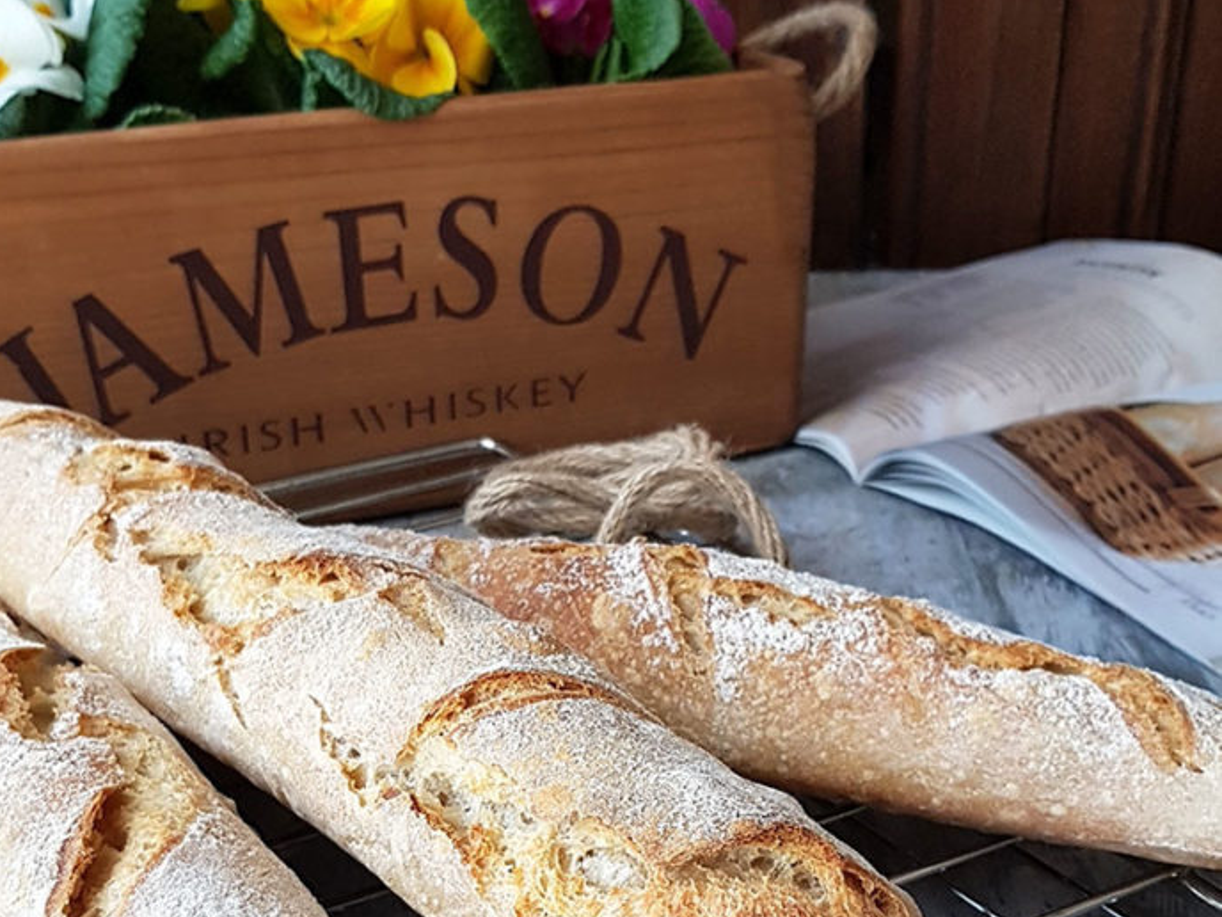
**What's the depth to the jute string located at <629, 494>, in inches? A rough figure will do. Format: JSON**
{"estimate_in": 27}

**What's the depth to the potted flower arrangement, in inches? A rough figure will do. Format: JSON**
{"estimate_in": 28}

**What's the depth to the crusty baguette located at <498, 804>, in inches? A rough figure will do. Format: JSON**
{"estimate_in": 21}

**What's the depth to the green leaf located at <121, 6>, in inches? A rough figure will do. Format: JSON**
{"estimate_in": 28}

**Could you tell me how long the jute string located at <629, 494> is in the real world, in inches? A rough figure will do. Format: JSON**
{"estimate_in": 3}

